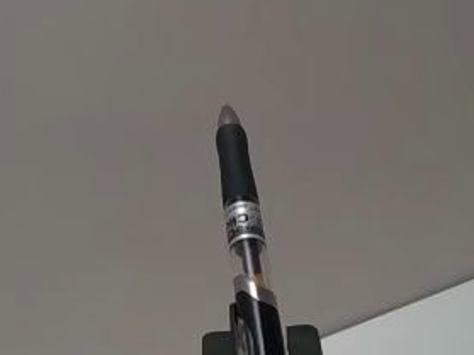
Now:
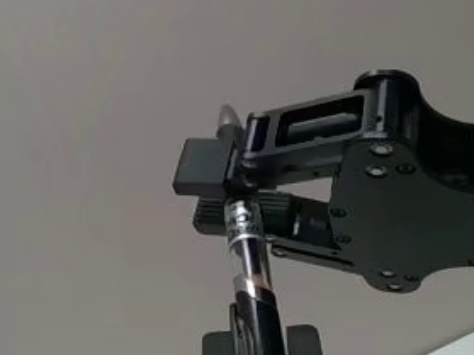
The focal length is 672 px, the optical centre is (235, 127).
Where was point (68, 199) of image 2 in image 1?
[115, 94]
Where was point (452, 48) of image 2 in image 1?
out of view
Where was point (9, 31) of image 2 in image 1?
out of view
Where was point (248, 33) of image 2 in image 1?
out of view
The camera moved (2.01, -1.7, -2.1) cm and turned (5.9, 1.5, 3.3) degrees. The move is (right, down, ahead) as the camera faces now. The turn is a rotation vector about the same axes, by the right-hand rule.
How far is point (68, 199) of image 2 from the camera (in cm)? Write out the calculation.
Same point in image 1: (115, 94)
Lens distortion: small
With the camera's turn undone = (115, 94) rotated by (-5.9, -1.5, -3.3) degrees = (97, 171)
Shift in x = 97 - 68 = 29 px
Pixels from centre = 97 - 235 = -138 px
Depth = (focal length · move right - pixels from centre · move ahead) / shift = (672 · 2.01 - (-138) · (-2.1)) / 29 = (1350.72 - 289.8) / 29 = 1060.92 / 29 = 36.6 cm
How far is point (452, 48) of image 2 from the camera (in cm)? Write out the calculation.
Same point in image 1: out of view, so can't triangulate
Depth ≈ 41.7 cm
